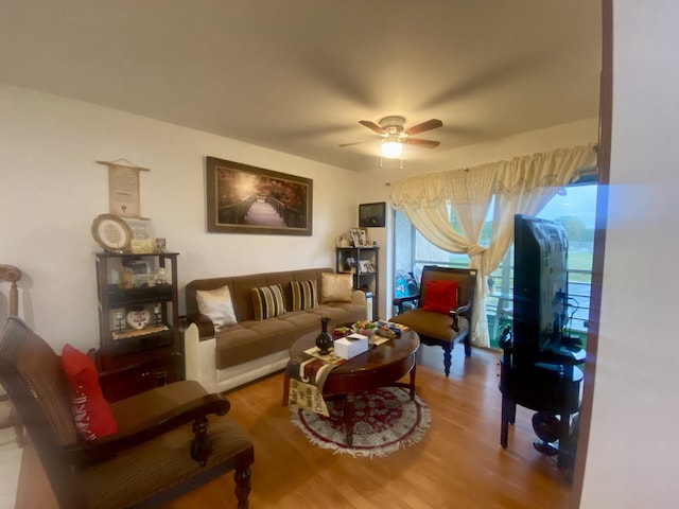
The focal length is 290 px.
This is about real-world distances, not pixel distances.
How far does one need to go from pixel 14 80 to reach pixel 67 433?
2.46 m

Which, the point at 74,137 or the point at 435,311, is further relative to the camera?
the point at 435,311

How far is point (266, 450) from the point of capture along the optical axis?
6.01 feet

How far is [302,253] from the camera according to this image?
405 centimetres

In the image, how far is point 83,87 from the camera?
2.10 m

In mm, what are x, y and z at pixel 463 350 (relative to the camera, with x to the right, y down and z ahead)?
(1483, 1152, 3441)

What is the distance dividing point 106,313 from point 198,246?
1015 mm

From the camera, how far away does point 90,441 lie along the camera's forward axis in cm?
105

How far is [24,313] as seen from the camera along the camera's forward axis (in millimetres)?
2141

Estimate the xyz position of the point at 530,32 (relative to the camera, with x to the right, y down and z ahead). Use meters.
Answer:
(1.03, -1.20, 1.55)

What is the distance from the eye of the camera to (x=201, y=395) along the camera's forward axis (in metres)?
1.67

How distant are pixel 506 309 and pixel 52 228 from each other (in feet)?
14.7

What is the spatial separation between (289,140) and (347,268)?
2.07 m

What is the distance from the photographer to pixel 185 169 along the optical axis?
2904mm

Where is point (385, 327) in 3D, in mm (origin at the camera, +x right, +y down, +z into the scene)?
(401, 632, 2494)

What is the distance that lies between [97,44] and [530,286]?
2.70 meters

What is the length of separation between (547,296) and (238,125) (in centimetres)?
289

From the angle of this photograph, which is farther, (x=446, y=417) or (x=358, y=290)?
(x=358, y=290)

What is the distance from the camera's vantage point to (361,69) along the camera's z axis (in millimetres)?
1900

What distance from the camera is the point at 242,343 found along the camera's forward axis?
2465 mm

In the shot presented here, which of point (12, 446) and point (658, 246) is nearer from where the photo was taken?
point (658, 246)

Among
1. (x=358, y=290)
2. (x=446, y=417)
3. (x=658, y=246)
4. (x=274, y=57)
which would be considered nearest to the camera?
(x=658, y=246)

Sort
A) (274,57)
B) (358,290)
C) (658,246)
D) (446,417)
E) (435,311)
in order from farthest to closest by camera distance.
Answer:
(358,290) → (435,311) → (446,417) → (274,57) → (658,246)
